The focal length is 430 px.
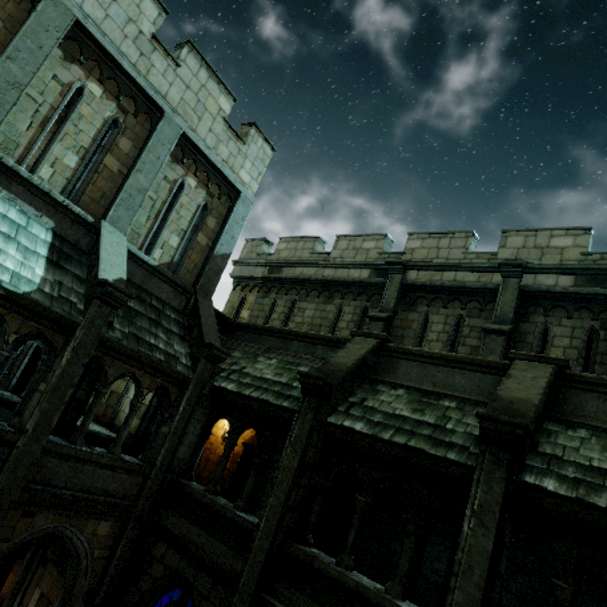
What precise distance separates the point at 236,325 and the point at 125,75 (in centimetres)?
727

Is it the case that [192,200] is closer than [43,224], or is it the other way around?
[43,224]

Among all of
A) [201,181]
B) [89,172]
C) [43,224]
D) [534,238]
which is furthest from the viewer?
[534,238]

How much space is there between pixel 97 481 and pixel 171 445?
5.86 feet

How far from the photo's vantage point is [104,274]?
27.9 ft

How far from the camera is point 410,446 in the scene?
304 inches

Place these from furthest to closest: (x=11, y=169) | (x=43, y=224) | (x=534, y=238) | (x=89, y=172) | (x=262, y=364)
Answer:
(x=534, y=238) > (x=262, y=364) > (x=89, y=172) > (x=43, y=224) > (x=11, y=169)

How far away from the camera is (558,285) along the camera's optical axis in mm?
12103

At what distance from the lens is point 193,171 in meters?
11.9

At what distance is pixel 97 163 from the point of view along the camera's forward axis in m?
9.64

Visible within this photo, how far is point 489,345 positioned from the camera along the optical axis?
11889 millimetres

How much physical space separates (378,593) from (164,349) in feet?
21.8

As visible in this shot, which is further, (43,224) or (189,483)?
(189,483)

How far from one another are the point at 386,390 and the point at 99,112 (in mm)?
9108

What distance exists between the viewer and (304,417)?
28.5ft

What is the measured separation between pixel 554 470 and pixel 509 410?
1030 mm

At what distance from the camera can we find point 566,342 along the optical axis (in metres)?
11.5

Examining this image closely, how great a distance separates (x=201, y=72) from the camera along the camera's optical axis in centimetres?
1158

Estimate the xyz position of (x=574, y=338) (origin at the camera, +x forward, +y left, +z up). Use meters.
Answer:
(11.49, -6.85, -0.92)

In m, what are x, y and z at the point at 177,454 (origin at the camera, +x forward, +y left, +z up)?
(10.05, 3.10, -3.69)

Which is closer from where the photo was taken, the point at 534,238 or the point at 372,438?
the point at 372,438

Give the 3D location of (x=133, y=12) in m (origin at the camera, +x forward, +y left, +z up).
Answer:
(9.90, 4.03, 6.82)

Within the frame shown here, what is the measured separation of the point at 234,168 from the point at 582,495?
441 inches
